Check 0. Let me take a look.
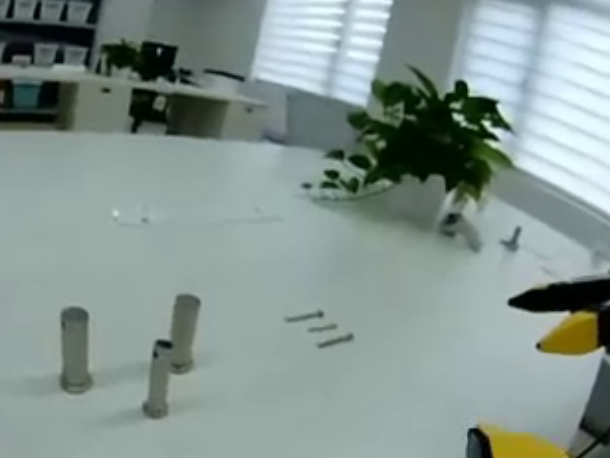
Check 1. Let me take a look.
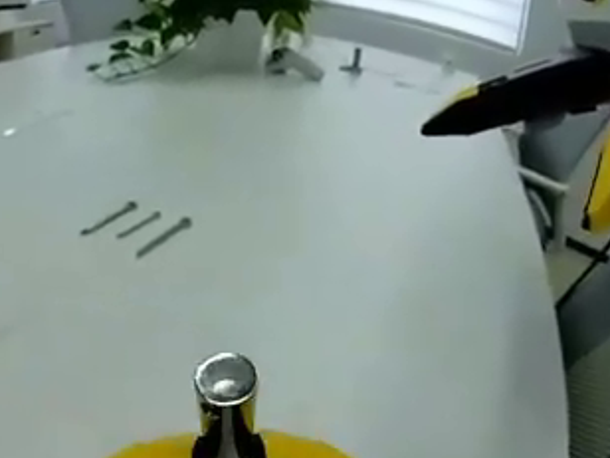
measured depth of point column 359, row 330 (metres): 0.224
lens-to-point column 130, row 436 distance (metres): 0.143
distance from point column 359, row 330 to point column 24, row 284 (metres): 0.193
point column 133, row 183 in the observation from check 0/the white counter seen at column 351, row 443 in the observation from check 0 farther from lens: point column 133, row 183 in the observation from check 0
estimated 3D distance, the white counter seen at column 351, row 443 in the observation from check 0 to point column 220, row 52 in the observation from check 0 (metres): 5.091
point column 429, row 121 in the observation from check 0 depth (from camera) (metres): 0.926
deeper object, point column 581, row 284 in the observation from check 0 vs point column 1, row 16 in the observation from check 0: point column 1, row 16 in the observation from check 0
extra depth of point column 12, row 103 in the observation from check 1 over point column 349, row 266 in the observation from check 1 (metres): 0.225
